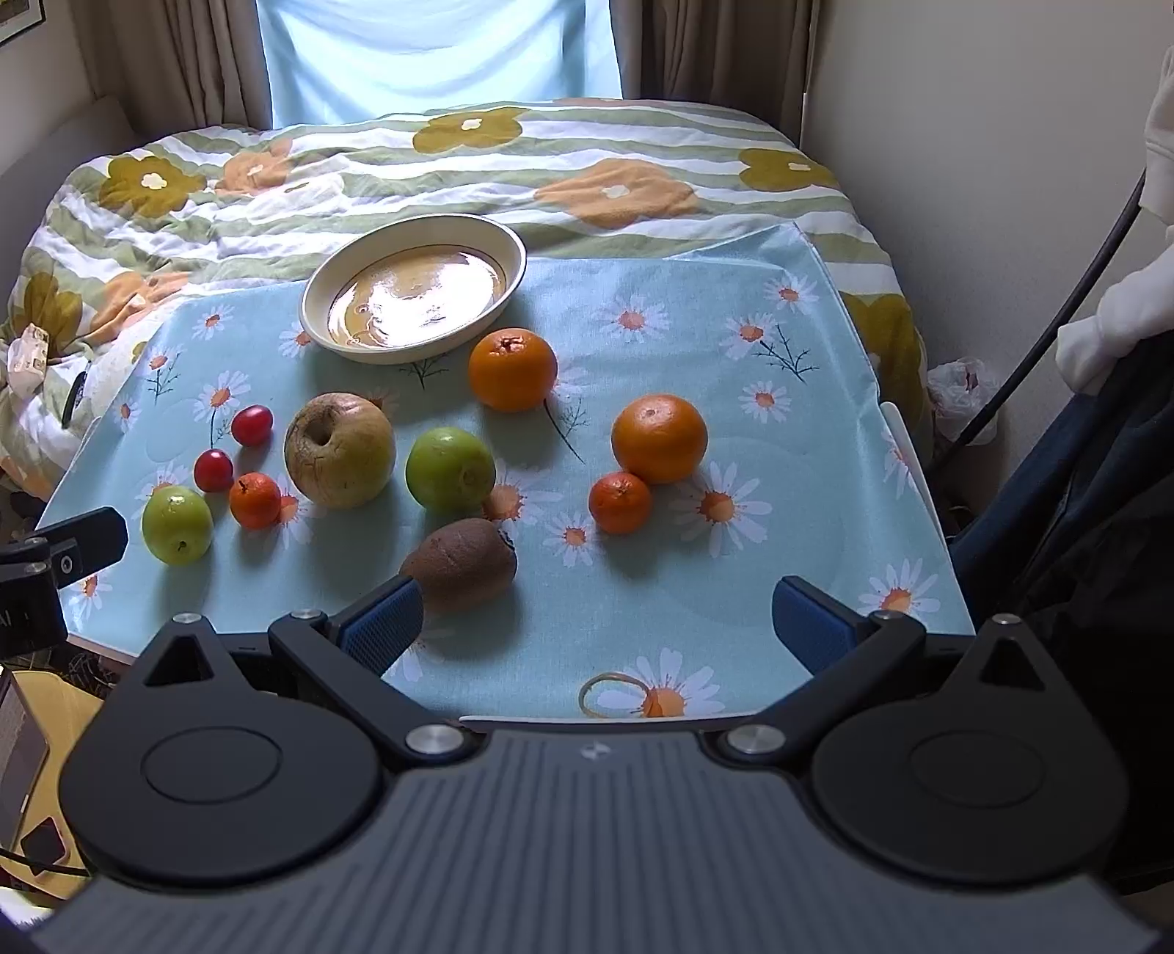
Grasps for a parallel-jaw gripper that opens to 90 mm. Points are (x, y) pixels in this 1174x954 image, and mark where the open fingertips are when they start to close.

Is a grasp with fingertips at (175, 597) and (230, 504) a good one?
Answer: No

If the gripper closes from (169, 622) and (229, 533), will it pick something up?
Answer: No

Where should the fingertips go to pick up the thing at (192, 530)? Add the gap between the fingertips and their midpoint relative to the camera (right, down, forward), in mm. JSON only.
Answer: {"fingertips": [[155, 575], [214, 492]], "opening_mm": 77, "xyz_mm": [-283, 57, 298]}

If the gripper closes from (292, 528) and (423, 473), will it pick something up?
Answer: No

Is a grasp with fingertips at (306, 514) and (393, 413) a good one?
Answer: Yes

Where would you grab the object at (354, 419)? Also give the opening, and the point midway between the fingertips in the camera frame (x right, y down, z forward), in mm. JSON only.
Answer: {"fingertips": [[285, 496], [402, 421]], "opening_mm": 90, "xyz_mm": [-156, 5, 318]}

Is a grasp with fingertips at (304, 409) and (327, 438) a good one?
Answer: No

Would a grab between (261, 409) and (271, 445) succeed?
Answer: Yes

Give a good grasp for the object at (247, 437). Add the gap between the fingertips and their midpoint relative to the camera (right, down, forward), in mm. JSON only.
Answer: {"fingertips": [[219, 440], [296, 421]], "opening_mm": 74, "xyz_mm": [-259, -15, 366]}

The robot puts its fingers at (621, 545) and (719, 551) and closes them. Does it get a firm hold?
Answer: No

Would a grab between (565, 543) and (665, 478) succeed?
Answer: Yes

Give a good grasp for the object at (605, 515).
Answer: [[570, 508], [666, 515]]

